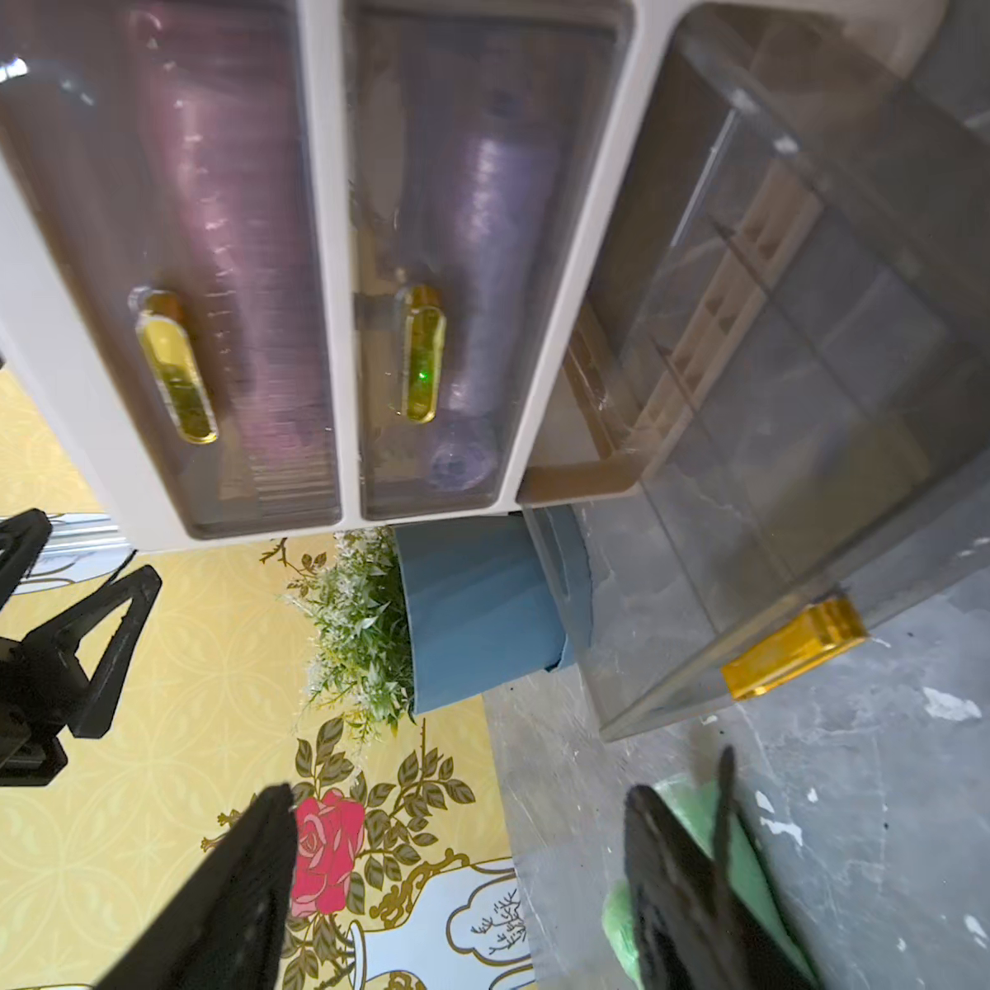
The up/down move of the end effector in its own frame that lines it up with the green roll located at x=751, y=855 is 146 mm down.
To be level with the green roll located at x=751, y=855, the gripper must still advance 88 mm.
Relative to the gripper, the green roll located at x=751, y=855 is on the right.
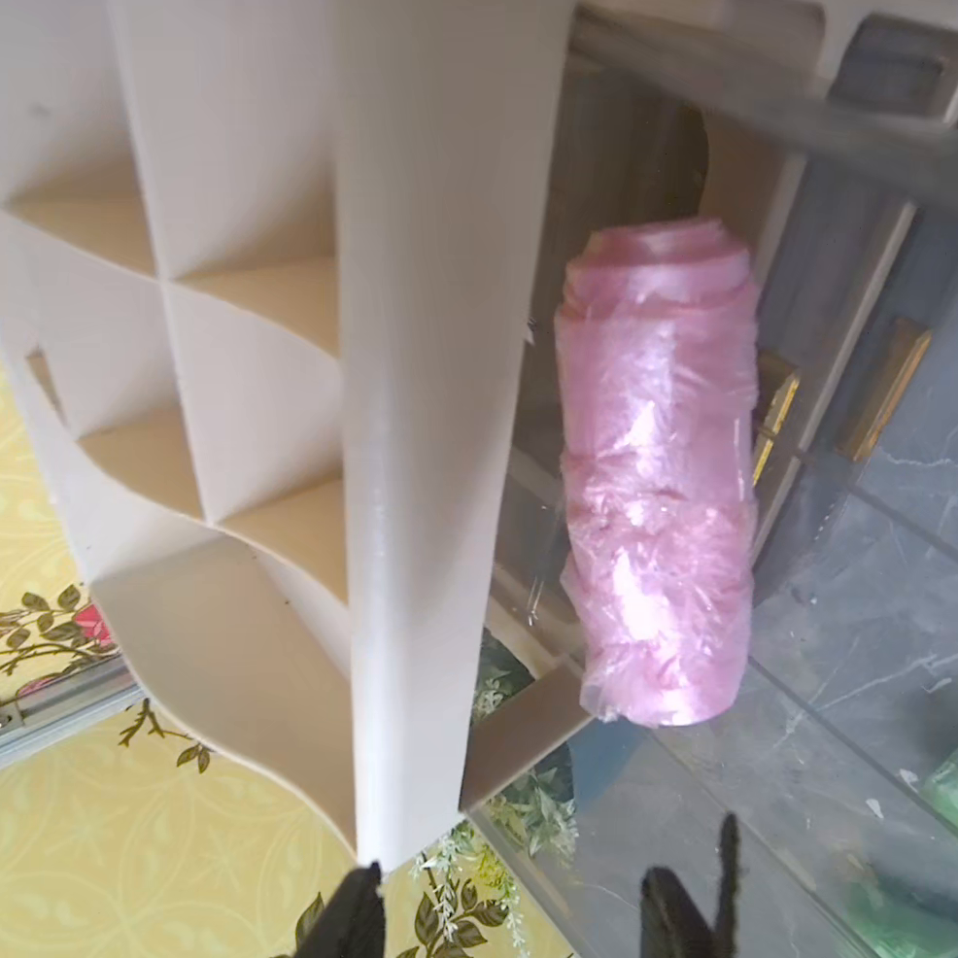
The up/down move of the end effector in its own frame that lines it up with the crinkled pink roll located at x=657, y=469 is 39 mm up.
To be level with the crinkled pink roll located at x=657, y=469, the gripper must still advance 60 mm.
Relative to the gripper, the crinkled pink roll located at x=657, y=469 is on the right.
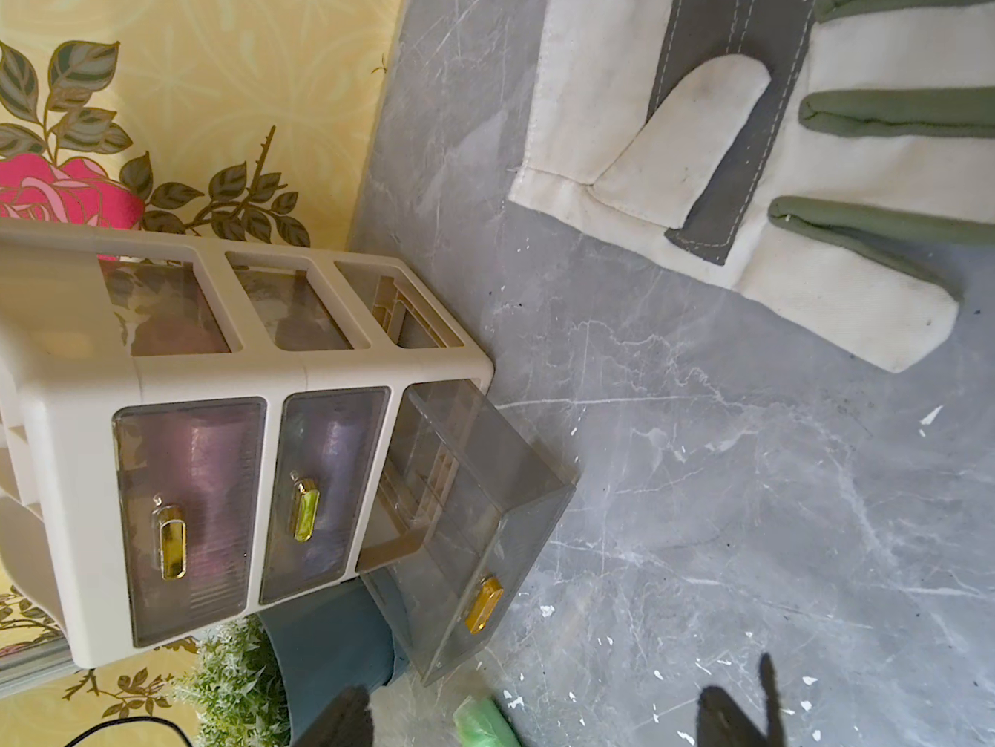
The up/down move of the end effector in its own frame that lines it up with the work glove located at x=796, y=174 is 83 mm up.
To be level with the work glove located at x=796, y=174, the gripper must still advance 175 mm.
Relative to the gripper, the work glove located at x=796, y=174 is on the right.
